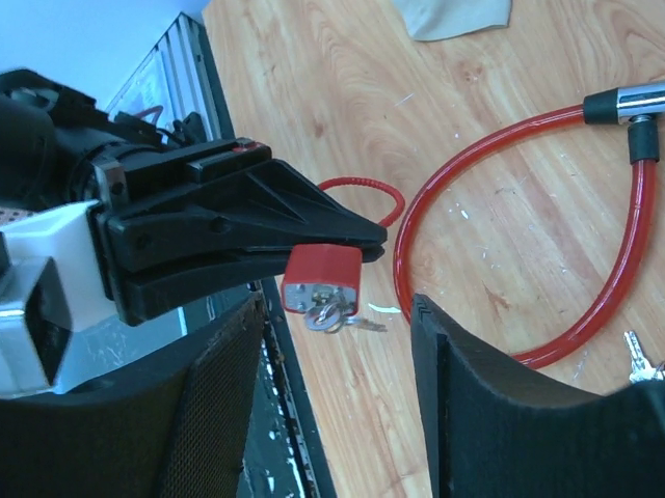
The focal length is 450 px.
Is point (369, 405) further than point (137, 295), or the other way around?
point (369, 405)

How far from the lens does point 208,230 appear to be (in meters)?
0.207

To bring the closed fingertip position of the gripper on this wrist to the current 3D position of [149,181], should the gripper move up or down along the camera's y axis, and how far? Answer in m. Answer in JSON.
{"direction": "up", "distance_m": 0.050}

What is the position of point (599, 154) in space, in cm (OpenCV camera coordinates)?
(18.7, -6.7, 30.2)

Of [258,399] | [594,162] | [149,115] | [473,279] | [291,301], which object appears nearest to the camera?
[291,301]

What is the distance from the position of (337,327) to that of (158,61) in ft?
2.323

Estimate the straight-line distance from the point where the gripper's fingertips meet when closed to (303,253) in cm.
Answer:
6.0

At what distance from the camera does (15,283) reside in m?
0.169

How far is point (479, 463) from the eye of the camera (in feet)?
0.235

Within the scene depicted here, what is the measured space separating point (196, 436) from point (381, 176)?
35.3 centimetres

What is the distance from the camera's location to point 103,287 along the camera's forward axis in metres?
0.209

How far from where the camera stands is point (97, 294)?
207 mm

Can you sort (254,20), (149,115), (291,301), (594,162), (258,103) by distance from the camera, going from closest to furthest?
(291,301), (594,162), (258,103), (254,20), (149,115)

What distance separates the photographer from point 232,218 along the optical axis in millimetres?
209

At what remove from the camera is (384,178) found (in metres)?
0.416

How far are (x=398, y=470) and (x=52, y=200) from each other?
30.8cm

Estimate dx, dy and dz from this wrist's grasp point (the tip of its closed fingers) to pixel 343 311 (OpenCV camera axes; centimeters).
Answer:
(0.3, 0.8, 3.8)

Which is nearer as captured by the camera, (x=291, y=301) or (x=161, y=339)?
(x=291, y=301)

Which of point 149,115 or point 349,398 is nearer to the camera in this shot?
point 349,398

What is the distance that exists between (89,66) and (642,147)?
0.809 m

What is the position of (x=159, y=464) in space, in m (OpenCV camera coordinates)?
(-0.028, 0.035, 0.074)

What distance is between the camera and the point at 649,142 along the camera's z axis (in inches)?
10.60

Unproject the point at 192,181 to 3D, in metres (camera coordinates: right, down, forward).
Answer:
(-0.069, -0.034, 0.226)

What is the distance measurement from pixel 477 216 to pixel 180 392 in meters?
0.309

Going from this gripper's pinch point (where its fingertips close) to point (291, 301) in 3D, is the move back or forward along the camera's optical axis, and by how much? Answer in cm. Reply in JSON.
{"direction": "forward", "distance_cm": 4.4}

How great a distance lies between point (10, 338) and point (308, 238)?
4.77 inches

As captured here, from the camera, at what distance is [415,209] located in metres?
0.380
